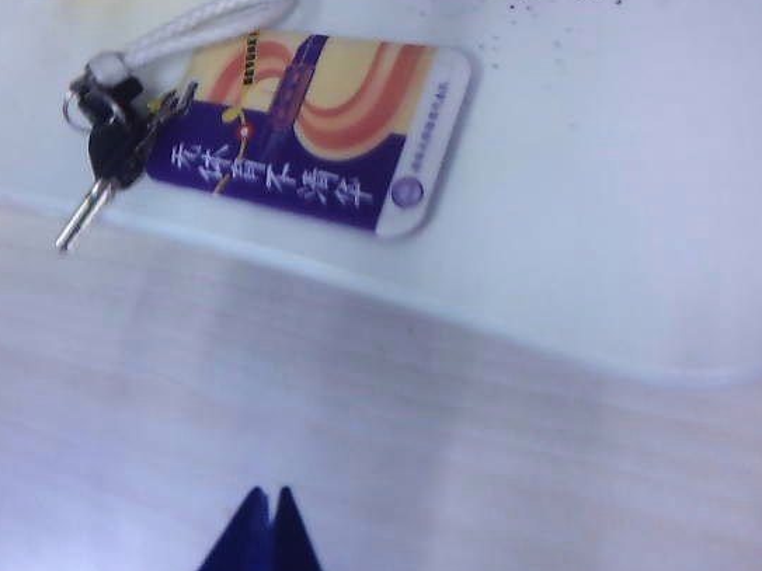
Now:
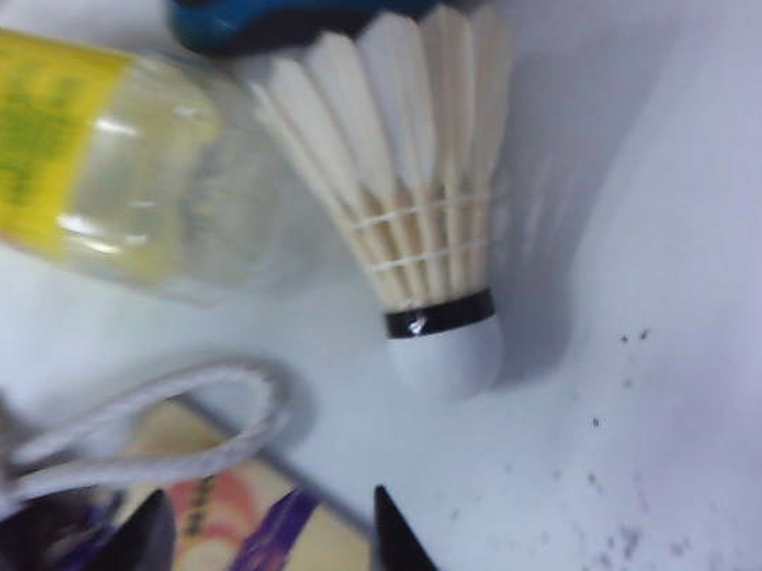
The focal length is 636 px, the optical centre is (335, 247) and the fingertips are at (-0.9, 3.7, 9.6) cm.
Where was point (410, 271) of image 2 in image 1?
out of view
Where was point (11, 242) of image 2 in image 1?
out of view
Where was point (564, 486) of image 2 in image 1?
out of view
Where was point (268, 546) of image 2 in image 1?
[301, 67]
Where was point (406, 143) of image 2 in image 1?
out of view
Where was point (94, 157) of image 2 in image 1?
out of view
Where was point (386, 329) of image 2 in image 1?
out of view
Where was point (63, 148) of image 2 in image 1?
out of view
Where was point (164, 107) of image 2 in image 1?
out of view
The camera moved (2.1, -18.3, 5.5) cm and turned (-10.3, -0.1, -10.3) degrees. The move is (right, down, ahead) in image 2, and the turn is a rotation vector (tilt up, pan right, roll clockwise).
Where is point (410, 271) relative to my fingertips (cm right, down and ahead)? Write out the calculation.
In image 1: out of view, so can't triangulate
Depth by eye ~ 14.4 cm
Right of the camera = (x - centre x) * depth / focal length = (410 - 335) * 14.4 / 636 = 1.7 cm
Down from the camera = (y - centre y) * depth / focal length = (271 - 247) * 14.4 / 636 = 0.5 cm
From the fingertips = (right, down, depth) - fingertips = (1.7, 0.5, 14.4) - (-0.9, 3.7, 9.6) = (2.6, -3.2, 4.8) cm
Would closing now pinch that exact spot? no
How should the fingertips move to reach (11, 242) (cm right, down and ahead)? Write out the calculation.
In image 1: out of view, so can't triangulate
Depth by eye ~ 15.5 cm
Right of the camera = (x - centre x) * depth / focal length = (11 - 335) * 15.5 / 636 = -7.9 cm
Down from the camera = (y - centre y) * depth / focal length = (242 - 247) * 15.5 / 636 = -0.1 cm
From the fingertips = (right, down, depth) - fingertips = (-7.9, -0.1, 15.5) - (-0.9, 3.7, 9.6) = (-7.0, -3.8, 5.9) cm
Would closing now pinch that exact spot? no
